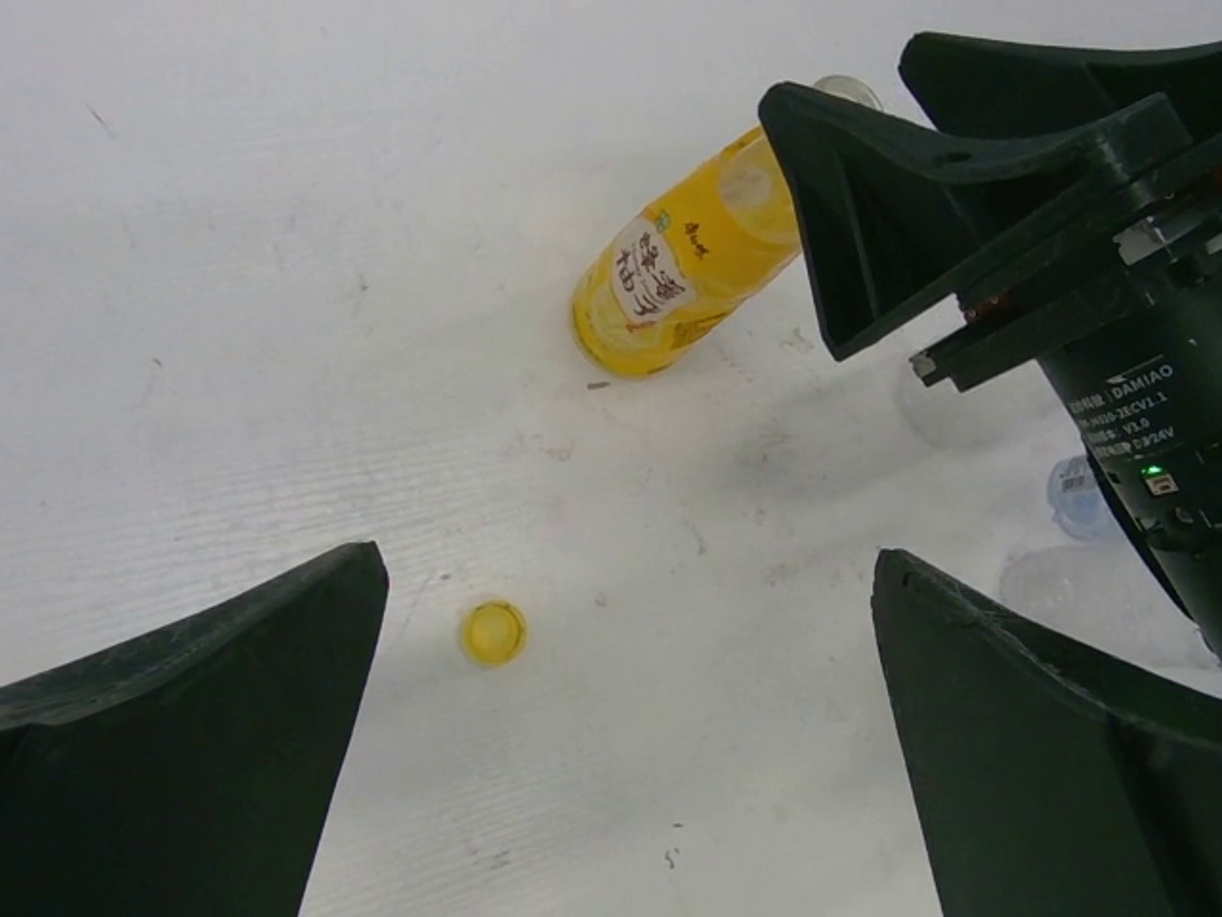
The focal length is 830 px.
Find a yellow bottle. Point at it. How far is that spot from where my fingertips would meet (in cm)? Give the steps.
Where the fingertips would meet: pixel (625, 563), depth ≈ 14.9 cm
Yellow bottle: pixel (707, 247), depth ≈ 29.5 cm
Forward = object depth - fingertip depth = 29.5 - 14.9 = 14.6 cm
Right of the fingertips ≈ 2.4 cm
Down from the fingertips ≈ -9.6 cm
Distance = √(forward² + right² + down²) = √(14.6² + 2.4² + (-9.6)²) = 17.6 cm
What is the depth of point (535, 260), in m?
0.433
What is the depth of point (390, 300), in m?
0.404
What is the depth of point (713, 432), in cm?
45.0
